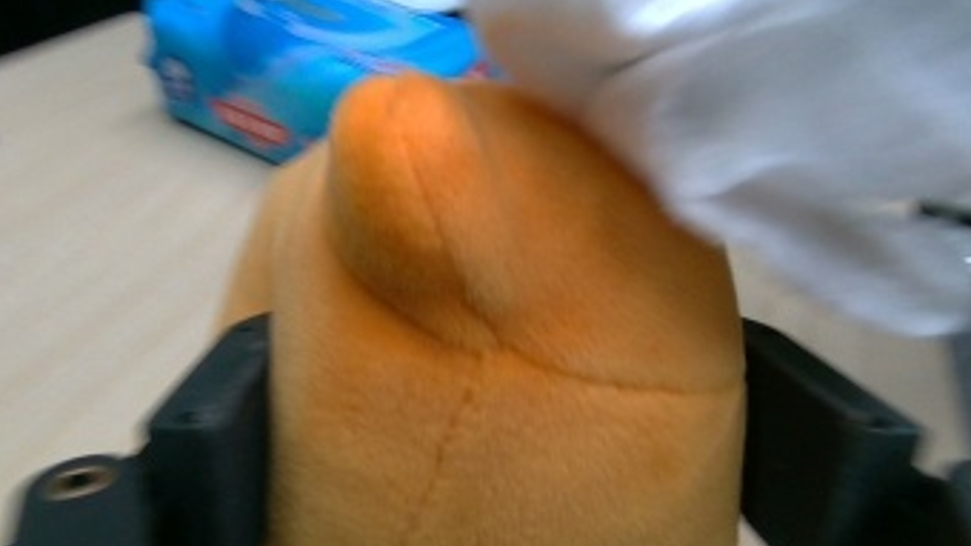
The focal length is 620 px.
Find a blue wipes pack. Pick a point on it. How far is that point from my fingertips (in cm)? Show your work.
Where the fingertips would meet: at (495, 350), depth ≈ 11.4 cm
Blue wipes pack: at (298, 61), depth ≈ 29.7 cm
Forward = object depth − fingertip depth = 29.7 − 11.4 = 18.3 cm
Right of the fingertips ≈ -7.9 cm
Down from the fingertips ≈ -12.6 cm
Straight-line distance = √(forward² + right² + down²) = √(18.3² + (-7.9)² + (-12.6)²) = 23.6 cm
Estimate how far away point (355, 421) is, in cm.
7.1
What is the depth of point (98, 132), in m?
0.372
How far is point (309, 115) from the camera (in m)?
0.299
